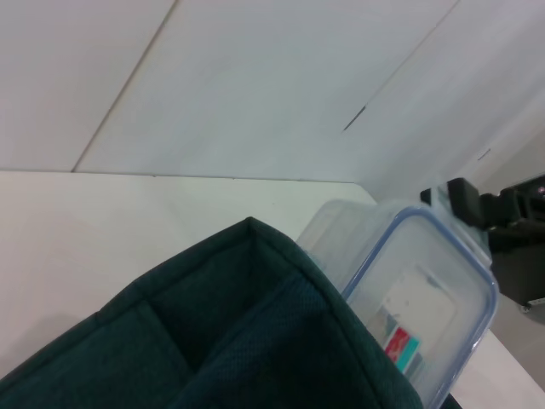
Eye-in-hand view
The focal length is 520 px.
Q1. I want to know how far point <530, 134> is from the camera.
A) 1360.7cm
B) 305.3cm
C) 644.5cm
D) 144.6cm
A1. D)

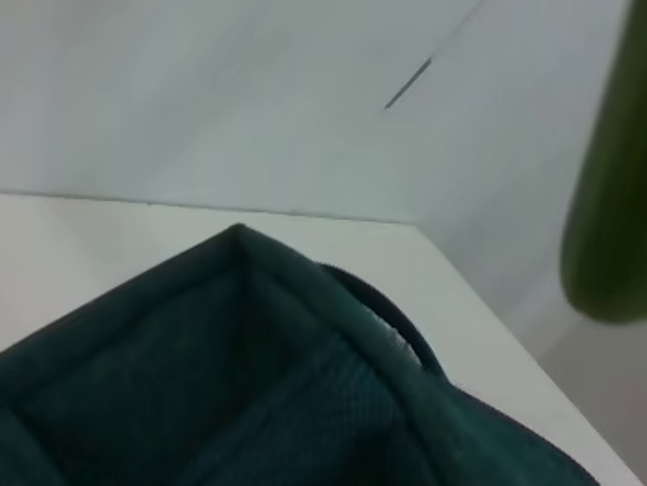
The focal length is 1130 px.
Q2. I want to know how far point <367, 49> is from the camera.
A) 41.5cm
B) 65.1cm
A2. B)

